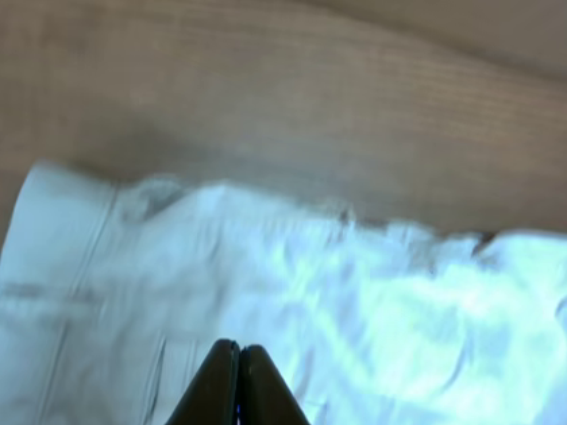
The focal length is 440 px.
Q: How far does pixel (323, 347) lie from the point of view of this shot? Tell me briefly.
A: Depth: 276 mm.
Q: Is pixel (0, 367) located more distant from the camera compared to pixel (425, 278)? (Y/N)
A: N
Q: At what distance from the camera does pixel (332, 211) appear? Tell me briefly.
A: Close to 307 mm.
